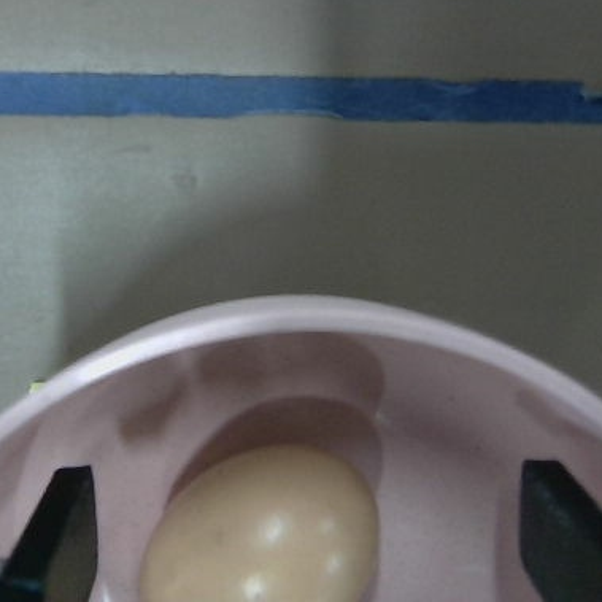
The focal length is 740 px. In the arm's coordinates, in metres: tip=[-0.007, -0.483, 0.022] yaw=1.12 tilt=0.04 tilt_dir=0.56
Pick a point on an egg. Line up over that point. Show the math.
Egg: at (266, 532)
Going straight down, the gripper lands at: (302, 487)
Error right in the image ≈ -0.009 m
Error up in the image ≈ -0.003 m
Image right, in the arm's axes = (cos(yaw), sin(yaw)) = (cos(1.12), sin(1.12)) = (0.436, 0.900)
Image up, in the arm's axes = (-sin(yaw), cos(yaw)) = (-0.900, 0.436)
Move = error right × image right + error up × image up = -0.009 × (0.436, 0.900) + (-0.003) × (-0.900, 0.436) = (-0.001, -0.009) m
New position = tip + move = (-0.007, -0.483) + (-0.001, -0.009) = (-0.008, -0.492) m
Distance to move = √((-0.001)² + (-0.009)²) = 0.009 m
Lined up to begin with (within 0.02 m)? 0.009 < 0.02, so yes
